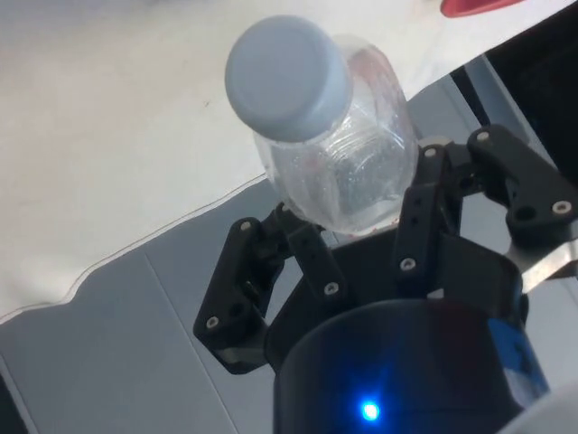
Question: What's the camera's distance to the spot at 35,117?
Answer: 0.275 metres

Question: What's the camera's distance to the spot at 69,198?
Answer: 0.398 metres

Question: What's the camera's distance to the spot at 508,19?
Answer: 0.562 metres

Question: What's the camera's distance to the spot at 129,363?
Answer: 1.280 metres

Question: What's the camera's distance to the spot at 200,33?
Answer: 0.281 metres

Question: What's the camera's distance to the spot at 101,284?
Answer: 1.296 metres

